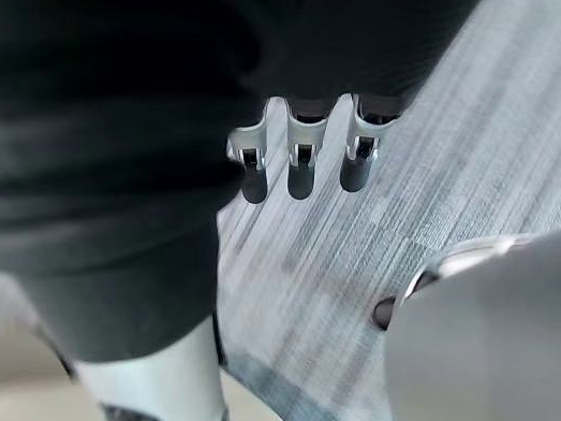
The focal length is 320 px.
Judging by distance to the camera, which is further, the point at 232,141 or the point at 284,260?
the point at 284,260

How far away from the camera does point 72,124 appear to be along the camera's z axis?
0.04 meters

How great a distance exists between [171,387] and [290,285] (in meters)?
0.56

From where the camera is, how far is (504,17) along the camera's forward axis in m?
0.57

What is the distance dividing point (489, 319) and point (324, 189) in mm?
493

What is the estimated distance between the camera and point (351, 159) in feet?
0.52

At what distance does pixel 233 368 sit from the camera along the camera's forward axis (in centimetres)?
61.4

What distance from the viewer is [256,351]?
60.2cm

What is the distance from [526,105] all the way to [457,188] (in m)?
0.17

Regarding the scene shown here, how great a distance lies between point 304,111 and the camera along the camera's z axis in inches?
5.26

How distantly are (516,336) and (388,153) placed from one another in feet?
1.66

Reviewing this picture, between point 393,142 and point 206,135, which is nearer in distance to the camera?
point 206,135

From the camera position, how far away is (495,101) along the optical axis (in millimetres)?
554

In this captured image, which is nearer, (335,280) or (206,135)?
(206,135)

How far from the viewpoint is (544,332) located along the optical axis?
4.52 inches

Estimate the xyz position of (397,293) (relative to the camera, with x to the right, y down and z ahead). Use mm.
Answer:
(195, 140, 537)

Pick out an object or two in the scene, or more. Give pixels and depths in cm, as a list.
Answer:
- striped floor [478, 118]: 55.7 cm

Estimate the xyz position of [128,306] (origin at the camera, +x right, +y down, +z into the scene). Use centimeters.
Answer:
(-2.6, 1.7, 5.5)
